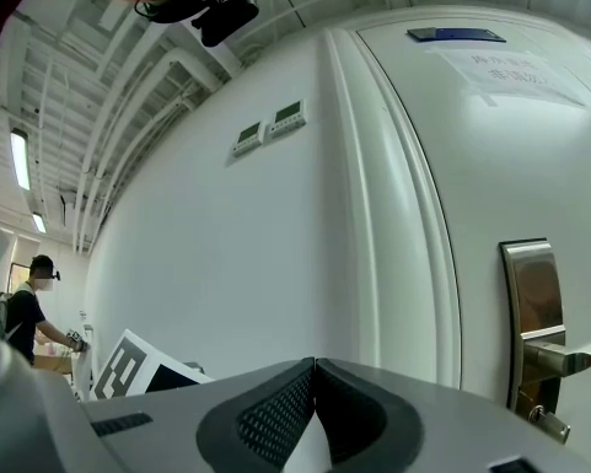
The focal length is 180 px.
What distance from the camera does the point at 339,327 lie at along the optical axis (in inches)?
7.87

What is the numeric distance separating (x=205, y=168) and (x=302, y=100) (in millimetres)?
335

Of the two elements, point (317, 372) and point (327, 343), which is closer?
point (317, 372)

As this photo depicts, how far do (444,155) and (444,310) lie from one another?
0.213m

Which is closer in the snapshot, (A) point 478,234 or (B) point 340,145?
(A) point 478,234

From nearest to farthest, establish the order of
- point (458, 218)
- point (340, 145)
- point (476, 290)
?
point (476, 290), point (458, 218), point (340, 145)

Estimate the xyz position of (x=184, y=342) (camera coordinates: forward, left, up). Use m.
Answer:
(0.335, 0.246, -0.220)

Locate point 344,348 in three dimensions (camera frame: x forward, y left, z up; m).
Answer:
(0.187, -0.057, -0.130)

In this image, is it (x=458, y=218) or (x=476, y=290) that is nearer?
(x=476, y=290)

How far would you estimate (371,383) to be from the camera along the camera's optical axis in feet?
0.191

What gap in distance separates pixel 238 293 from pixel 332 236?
181 mm

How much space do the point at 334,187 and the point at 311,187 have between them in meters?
0.040

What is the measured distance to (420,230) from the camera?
0.623ft

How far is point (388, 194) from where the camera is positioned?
0.213 m

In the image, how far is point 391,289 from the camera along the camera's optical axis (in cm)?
17.1

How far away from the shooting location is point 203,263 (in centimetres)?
37.8

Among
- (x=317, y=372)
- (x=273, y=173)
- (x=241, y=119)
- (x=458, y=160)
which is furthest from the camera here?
(x=241, y=119)

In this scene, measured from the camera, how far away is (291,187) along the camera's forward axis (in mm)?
323

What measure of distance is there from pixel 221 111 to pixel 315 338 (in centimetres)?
88.4

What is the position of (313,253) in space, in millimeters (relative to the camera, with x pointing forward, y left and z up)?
(254, -25, -24)

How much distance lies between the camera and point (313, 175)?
0.308 m

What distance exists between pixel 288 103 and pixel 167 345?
2.242ft

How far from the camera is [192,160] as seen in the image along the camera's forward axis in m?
0.639
